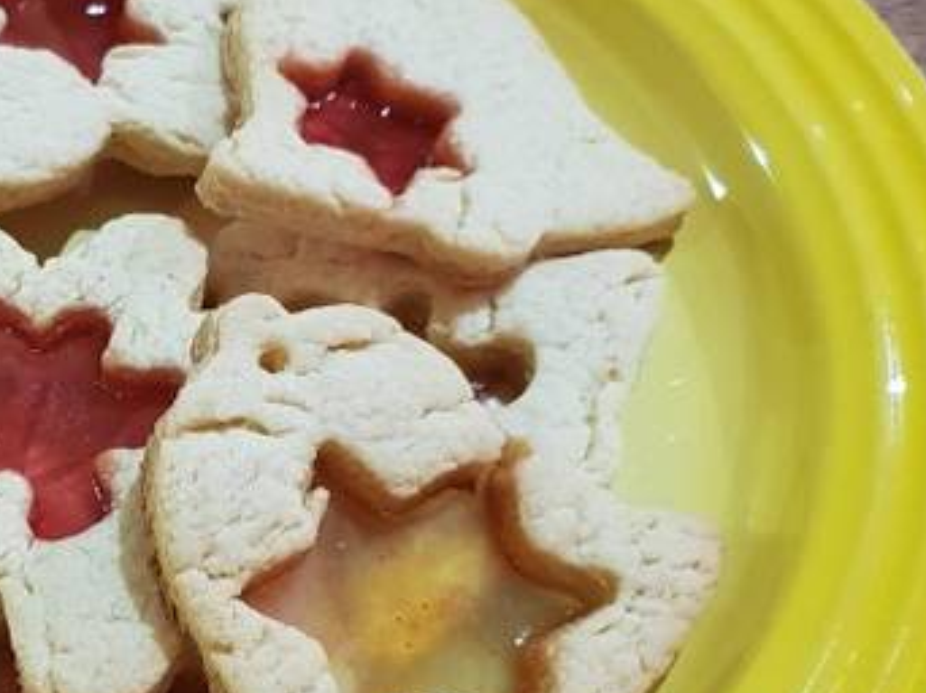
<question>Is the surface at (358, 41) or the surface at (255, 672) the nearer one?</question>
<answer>The surface at (255, 672) is closer.</answer>
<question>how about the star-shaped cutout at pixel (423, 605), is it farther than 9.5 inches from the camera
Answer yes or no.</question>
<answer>Yes</answer>
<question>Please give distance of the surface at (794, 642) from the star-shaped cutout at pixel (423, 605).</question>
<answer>Around 1.8 inches.</answer>
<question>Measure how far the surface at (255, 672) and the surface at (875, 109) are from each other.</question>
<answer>approx 5.2 inches</answer>
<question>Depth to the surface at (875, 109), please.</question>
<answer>About 15.6 inches from the camera.</answer>
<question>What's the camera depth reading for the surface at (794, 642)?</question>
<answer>It's roughly 13.9 inches from the lens.</answer>
